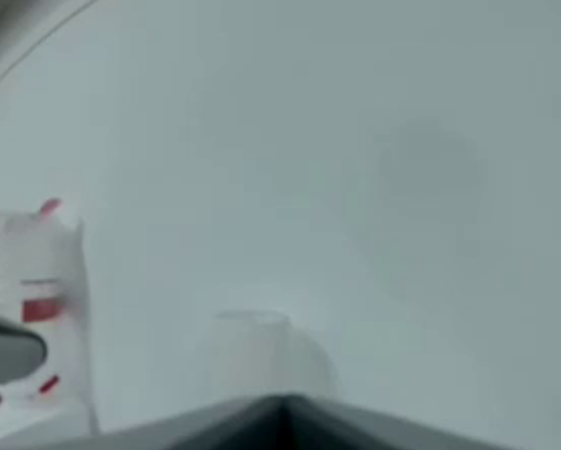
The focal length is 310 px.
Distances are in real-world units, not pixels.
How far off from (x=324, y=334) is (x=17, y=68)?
6.111ft

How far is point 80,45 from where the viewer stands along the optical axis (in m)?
0.92

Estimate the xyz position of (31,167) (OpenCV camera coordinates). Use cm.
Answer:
(-90.7, -22.1, 93.4)

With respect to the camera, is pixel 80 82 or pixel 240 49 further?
pixel 80 82

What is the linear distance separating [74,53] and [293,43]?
897mm

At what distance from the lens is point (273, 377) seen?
1.236 feet

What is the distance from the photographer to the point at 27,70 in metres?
1.11

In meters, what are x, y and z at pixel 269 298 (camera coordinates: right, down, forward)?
(-0.020, 0.129, 0.529)

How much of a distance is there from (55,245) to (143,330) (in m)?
0.34

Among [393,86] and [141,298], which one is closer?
[393,86]

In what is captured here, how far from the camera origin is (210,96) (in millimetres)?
637

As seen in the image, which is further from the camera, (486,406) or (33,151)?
(33,151)

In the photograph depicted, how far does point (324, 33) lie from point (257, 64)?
0.489 ft

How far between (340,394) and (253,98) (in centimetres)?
57.1

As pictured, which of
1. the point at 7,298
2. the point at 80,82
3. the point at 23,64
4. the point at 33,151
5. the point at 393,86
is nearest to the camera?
the point at 393,86

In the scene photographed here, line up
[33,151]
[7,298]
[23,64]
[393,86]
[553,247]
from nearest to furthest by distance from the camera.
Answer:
1. [553,247]
2. [393,86]
3. [7,298]
4. [33,151]
5. [23,64]

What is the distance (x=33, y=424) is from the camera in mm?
511

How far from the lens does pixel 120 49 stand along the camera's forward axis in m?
0.80

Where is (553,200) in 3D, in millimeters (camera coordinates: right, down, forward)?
(415, -43, 375)

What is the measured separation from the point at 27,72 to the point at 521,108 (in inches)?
70.24

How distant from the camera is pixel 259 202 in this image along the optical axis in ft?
1.84

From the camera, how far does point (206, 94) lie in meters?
0.64

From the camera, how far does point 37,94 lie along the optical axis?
1006mm
